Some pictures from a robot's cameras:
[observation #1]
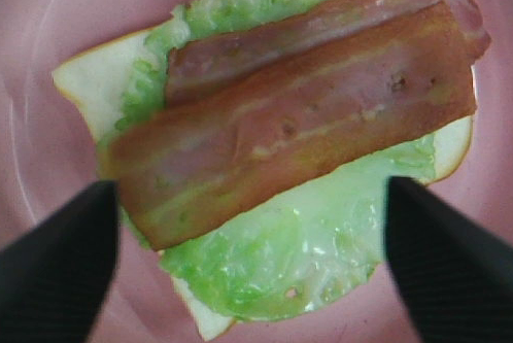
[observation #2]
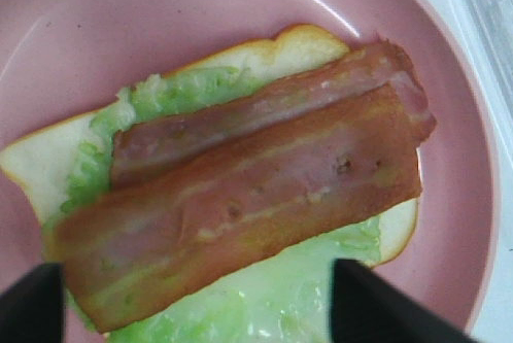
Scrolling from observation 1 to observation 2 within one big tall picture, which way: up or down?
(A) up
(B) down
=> (A) up
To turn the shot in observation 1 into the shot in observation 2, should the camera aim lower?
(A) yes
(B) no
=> (B) no
